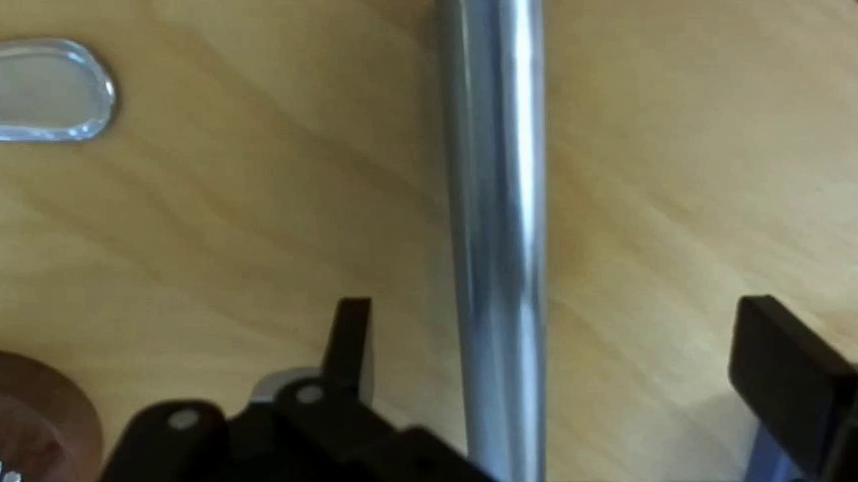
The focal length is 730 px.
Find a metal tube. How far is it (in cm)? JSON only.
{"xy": [489, 4], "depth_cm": 14.9}
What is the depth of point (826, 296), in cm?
19.8
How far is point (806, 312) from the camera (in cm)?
20.0
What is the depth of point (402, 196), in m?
0.186
